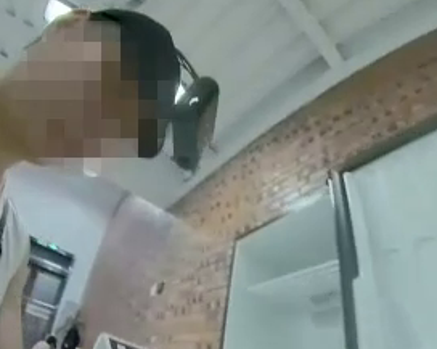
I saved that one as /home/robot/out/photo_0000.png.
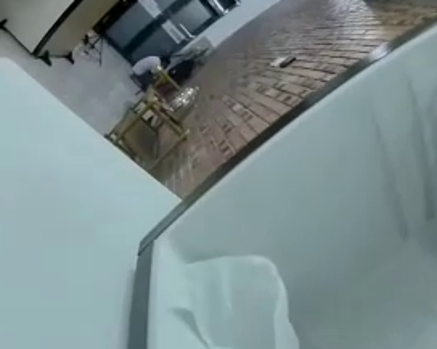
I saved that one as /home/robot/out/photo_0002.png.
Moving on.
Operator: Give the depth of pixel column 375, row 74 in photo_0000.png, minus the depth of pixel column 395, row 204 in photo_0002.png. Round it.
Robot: 1.1 m.
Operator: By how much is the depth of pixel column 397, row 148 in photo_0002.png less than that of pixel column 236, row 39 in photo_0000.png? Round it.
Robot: 1.7 m.
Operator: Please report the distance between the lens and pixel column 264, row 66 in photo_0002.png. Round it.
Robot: Approx. 1.8 m.
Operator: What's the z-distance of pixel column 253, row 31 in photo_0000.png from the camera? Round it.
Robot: Approx. 1.8 m.
